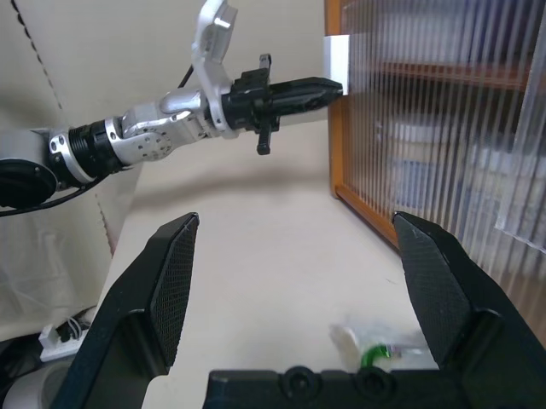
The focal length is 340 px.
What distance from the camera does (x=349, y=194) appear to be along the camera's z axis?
1.244 ft

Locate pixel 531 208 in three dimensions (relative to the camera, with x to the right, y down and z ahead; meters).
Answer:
(0.137, 0.002, 0.172)

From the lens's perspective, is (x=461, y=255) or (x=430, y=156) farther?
(x=430, y=156)

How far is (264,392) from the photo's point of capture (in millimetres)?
61

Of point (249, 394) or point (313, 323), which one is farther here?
point (313, 323)

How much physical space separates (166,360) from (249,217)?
0.318 m

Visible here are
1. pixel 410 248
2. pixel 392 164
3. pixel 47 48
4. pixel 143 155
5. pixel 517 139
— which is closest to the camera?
pixel 410 248

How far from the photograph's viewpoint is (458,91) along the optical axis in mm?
202

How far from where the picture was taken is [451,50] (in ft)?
0.658

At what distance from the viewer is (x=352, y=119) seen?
0.347 metres

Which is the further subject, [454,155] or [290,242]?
[290,242]

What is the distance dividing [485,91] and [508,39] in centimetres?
2.7

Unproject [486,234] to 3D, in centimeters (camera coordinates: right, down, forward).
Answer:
(13.4, 1.9, 20.4)

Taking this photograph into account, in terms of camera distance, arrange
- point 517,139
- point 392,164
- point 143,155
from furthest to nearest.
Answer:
1. point 143,155
2. point 392,164
3. point 517,139

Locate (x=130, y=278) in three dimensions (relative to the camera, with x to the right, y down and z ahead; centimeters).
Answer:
(-3.1, 1.7, 7.4)

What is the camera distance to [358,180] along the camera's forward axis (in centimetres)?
35.8

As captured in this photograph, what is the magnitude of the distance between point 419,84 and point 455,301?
0.206 meters

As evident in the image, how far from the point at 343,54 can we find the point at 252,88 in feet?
0.315

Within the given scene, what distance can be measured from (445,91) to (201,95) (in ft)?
0.737

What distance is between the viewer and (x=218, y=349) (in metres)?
0.233

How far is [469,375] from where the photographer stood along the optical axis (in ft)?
0.233

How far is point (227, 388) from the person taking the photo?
0.060 meters

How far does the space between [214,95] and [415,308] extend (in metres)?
0.288
